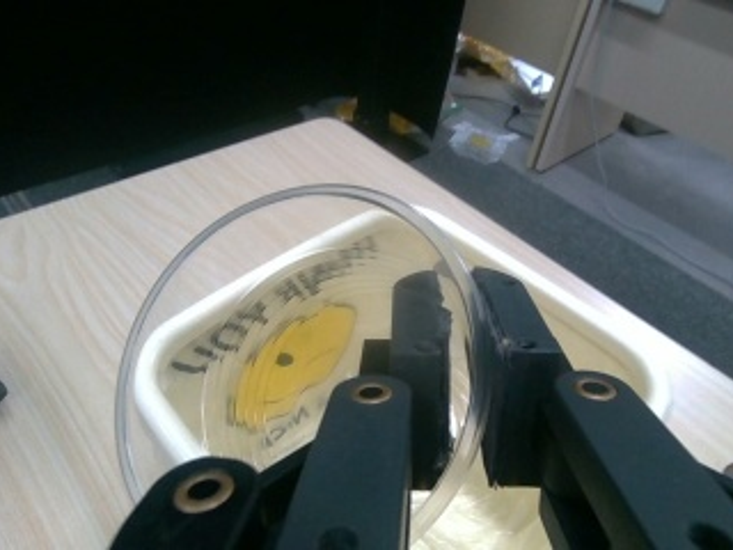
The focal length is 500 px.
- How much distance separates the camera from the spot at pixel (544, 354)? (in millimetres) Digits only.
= 75
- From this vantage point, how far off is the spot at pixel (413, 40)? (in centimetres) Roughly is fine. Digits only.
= 141
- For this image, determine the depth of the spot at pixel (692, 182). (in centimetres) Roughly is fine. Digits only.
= 173
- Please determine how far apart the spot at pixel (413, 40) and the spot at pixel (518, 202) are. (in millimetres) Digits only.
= 587
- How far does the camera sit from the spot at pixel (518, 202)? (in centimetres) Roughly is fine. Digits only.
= 157
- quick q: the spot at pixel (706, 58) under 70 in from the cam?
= yes
